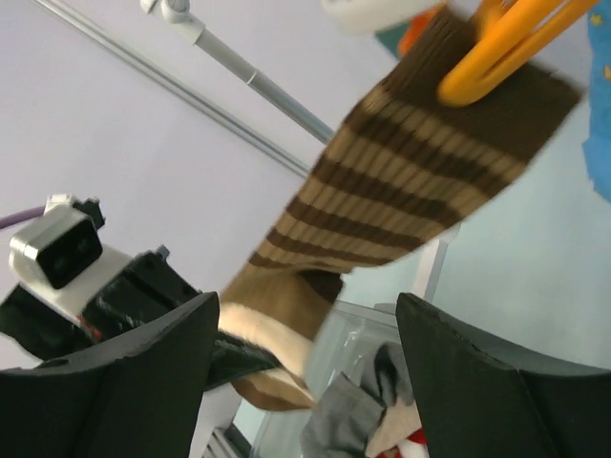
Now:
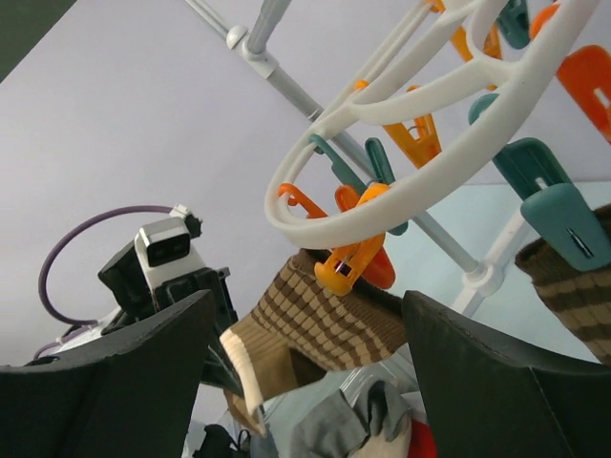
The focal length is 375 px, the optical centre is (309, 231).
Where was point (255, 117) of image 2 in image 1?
[163, 130]
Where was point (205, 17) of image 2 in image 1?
[84, 28]
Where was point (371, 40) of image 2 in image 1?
[281, 18]
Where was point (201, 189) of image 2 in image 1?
[119, 217]
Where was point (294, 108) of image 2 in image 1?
[203, 115]
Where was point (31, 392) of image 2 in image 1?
on the gripper
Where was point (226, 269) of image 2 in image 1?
moved
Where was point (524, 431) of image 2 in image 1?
on the gripper
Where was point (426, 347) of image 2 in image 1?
on the gripper
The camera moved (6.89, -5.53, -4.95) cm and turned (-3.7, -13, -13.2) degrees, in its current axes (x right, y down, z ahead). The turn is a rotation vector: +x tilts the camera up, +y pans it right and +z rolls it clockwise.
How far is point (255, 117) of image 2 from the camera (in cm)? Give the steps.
Match in image 1: (163, 130)
Lens distortion: small
Without the rotation = (163, 130) rotated by (3.7, 13, 13.2) degrees = (280, 89)
Shift in y = 89 - 117 = -28 px
Pixels from centre = 89 - 231 = -142 px
Depth = (focal length * move down - pixels from centre * move ahead) / shift = (375 * (-5.53) - (-142) * (-4.95)) / (-28) = (-2073.75 - 702.9) / (-28) = -2776.65 / (-28) = 99.2 cm
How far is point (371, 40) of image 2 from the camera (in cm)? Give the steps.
Match in image 1: (281, 18)
Lens distortion: small
Without the rotation = (281, 18) rotated by (3.7, 13, 13.2) degrees = (422, -12)
Shift in y = -12 - 40 = -52 px
Pixels from centre = -12 - 231 = -243 px
Depth = (focal length * move down - pixels from centre * move ahead) / shift = (375 * (-5.53) - (-243) * (-4.95)) / (-52) = (-2073.75 - 1202.85) / (-52) = -3276.6 / (-52) = 63.0 cm
